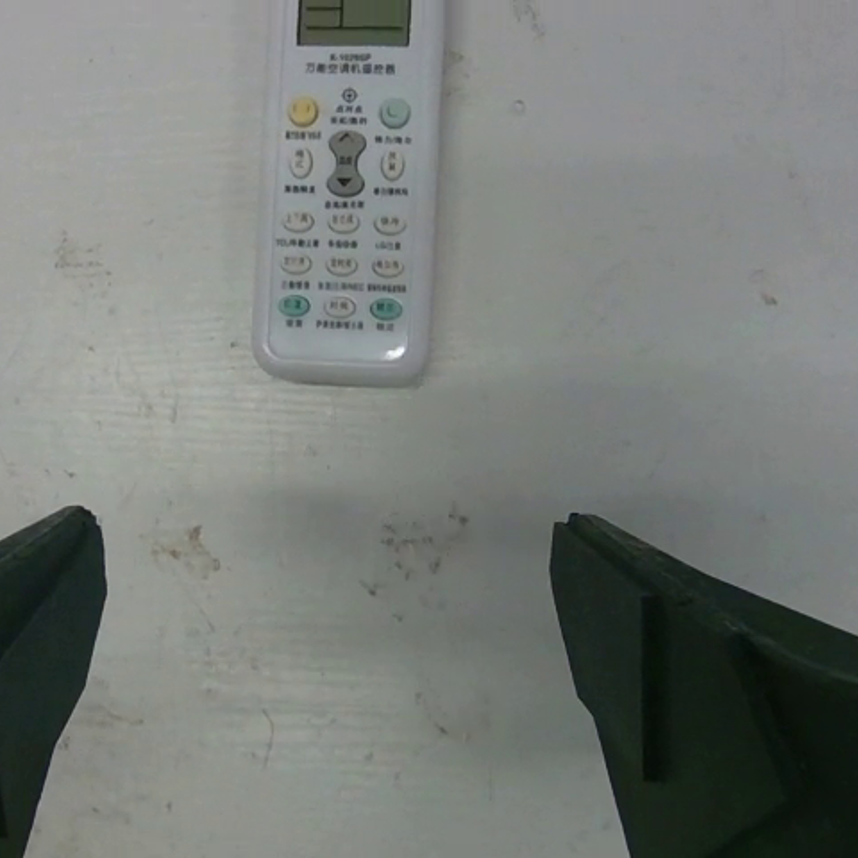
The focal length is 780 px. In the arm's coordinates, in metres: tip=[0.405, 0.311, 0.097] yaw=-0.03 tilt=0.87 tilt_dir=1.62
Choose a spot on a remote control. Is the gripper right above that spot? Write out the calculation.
Remote control: pixel (356, 49)
Where the gripper would land: (358, 485)
Offset right in the picture ≈ 0.000 m
Offset up in the picture ≈ 0.120 m
Picture right, in the arm's axes = (cos(yaw), sin(yaw)) = (cos(-0.03), sin(-0.03)) = (1.000, -0.030)
Picture up, in the arm's axes = (-sin(yaw), cos(yaw)) = (0.030, 1.000)
Move = offset right × picture right + offset up × picture up = 0.000 × (1.000, -0.030) + 0.120 × (0.030, 1.000) = (0.004, 0.120) m
Target = tip + move = (0.405, 0.311) + (0.004, 0.120) = (0.409, 0.431) m
Distance to move = √(0.004² + 0.120²) = 0.120 m
Lined up (within 0.02 m)? 0.120 ≥ 0.02, so no
